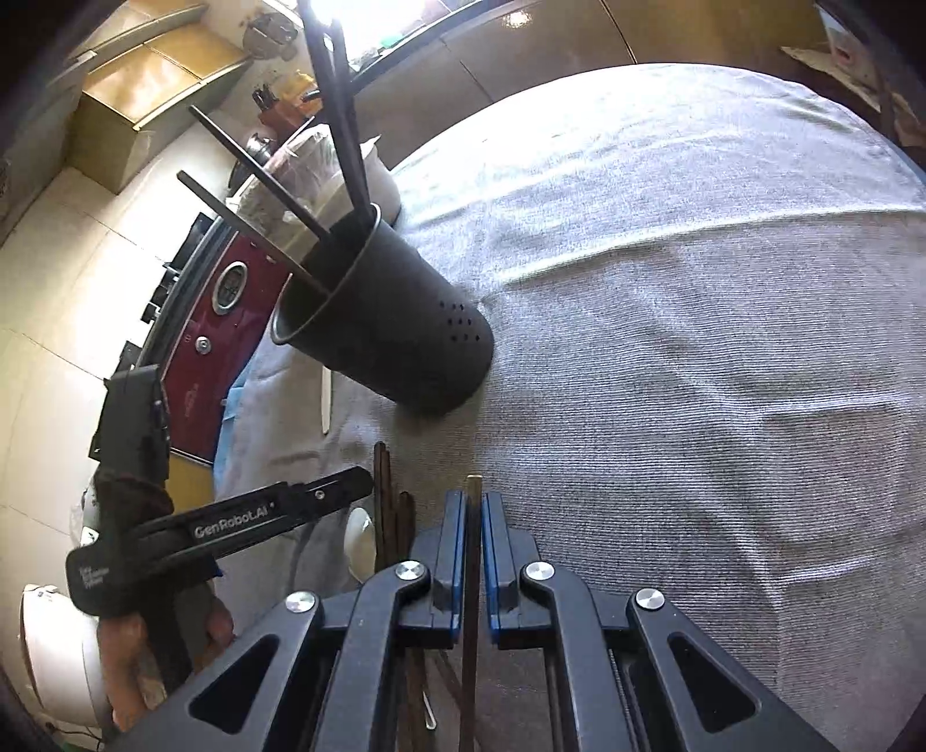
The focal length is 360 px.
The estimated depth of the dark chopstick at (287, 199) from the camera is 6 inches.
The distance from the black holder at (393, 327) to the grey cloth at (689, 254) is 6 inches.
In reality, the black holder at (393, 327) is 3 inches wide.
